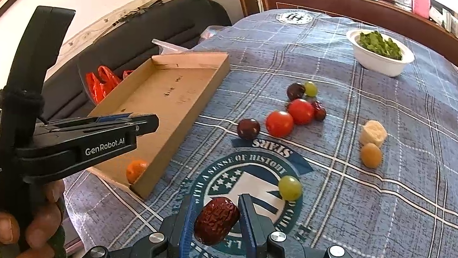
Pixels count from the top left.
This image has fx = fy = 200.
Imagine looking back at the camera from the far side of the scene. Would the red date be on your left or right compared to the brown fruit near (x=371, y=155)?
right

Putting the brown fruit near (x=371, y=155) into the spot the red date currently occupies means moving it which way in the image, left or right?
left

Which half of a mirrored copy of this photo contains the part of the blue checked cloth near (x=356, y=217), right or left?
left

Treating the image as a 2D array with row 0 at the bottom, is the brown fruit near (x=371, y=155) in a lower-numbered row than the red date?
no

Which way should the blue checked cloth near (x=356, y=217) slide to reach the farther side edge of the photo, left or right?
left

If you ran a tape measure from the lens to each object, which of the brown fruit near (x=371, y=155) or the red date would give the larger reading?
the brown fruit

